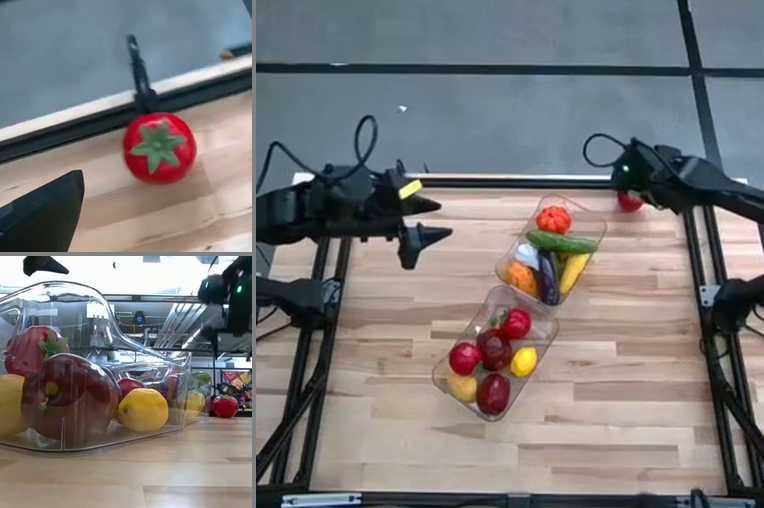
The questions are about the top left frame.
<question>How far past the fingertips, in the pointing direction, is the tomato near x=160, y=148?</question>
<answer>around 109 mm</answer>
